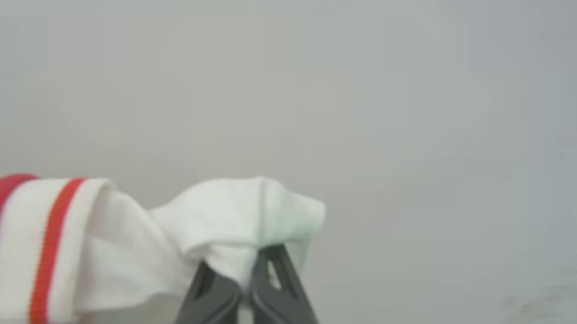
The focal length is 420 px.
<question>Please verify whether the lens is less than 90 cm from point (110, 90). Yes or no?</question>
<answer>Yes.</answer>
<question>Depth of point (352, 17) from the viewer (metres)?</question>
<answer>0.424 m.</answer>
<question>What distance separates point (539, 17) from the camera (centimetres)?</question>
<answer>43.1 cm.</answer>
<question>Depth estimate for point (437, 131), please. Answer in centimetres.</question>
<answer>45.7 cm.</answer>
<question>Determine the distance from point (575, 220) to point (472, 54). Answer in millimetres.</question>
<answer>225 mm.</answer>
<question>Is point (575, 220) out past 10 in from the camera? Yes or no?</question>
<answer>Yes.</answer>
